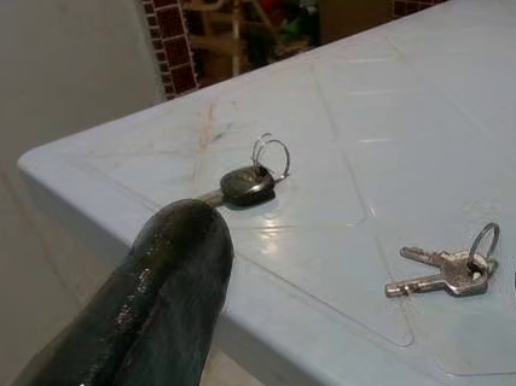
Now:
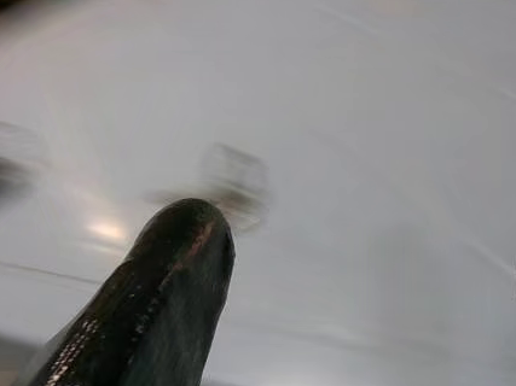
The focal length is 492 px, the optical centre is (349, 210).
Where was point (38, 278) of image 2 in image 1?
[285, 285]
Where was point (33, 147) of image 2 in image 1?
[291, 165]
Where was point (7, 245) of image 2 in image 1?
[263, 247]
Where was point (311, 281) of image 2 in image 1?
out of view
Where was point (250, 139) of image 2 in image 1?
[491, 209]
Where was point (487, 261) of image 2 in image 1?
out of view
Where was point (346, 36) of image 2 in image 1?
out of view
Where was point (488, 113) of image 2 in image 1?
out of view
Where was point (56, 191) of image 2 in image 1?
[307, 210]
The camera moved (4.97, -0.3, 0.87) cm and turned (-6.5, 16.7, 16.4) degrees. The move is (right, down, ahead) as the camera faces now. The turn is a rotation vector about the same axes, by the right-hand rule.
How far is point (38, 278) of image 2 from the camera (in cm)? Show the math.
Match in image 1: (285, 285)
Lens distortion: small
Without the rotation = (285, 285) rotated by (6.5, -16.7, -16.4) degrees = (151, 270)
Disparity in x = 151 - 38 = 113 px
Pixels from centre = 151 - 349 = -198 px
Depth = (focal length × move right - pixels from centre × move ahead) / disparity = (492 × 4.97 - (-198) × 0.87) / 113 = (2445.24 - (-172.26)) / 113 = 2617.5 / 113 = 23.2 cm
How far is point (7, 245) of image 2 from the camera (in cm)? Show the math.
Match in image 1: (263, 247)
Lens distortion: small
Without the rotation = (263, 247) rotated by (6.5, -16.7, -16.4) degrees = (113, 239)
Disparity in x = 113 - 7 = 106 px
Pixels from centre = 113 - 349 = -236 px
Depth = (focal length × move right - pixels from centre × move ahead) / disparity = (492 × 4.97 - (-236) × 0.87) / 106 = (2445.24 - (-205.32)) / 106 = 2650.56 / 106 = 25.0 cm
